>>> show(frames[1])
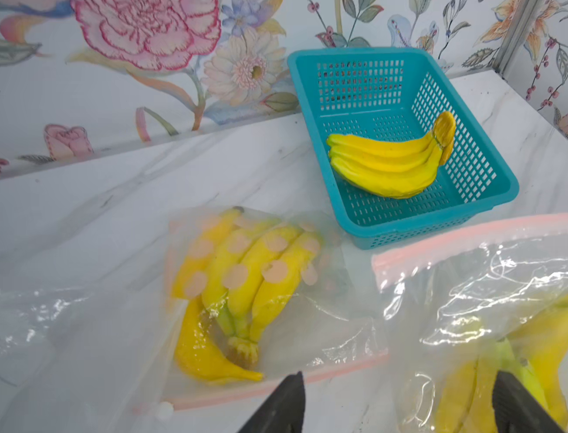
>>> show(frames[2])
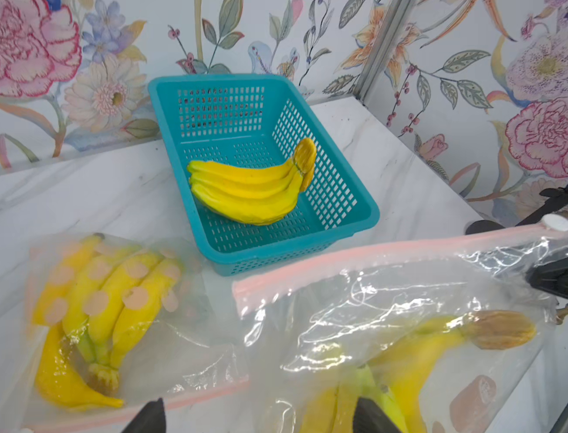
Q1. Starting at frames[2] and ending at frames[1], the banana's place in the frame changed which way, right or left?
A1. right

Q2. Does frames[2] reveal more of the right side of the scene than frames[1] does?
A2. yes

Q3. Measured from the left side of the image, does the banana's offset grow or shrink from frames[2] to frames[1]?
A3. grow

